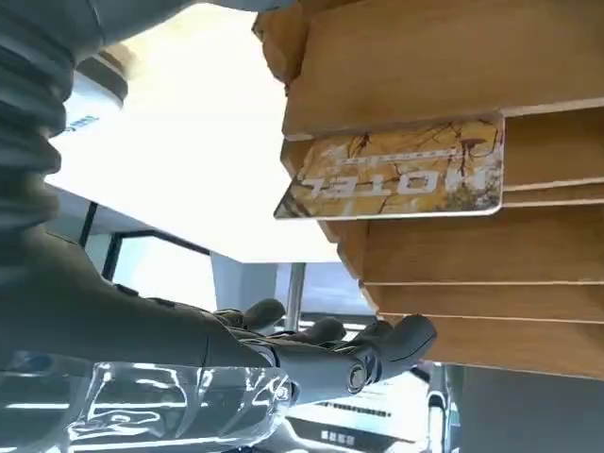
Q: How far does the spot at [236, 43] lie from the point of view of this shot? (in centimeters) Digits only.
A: 20.9
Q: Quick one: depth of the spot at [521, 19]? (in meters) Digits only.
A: 0.107
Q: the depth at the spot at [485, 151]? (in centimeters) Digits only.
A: 9.5
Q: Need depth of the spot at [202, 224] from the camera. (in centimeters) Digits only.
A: 52.8
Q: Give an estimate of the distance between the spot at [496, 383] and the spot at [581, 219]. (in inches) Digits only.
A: 6.6
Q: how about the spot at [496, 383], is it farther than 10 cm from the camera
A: yes
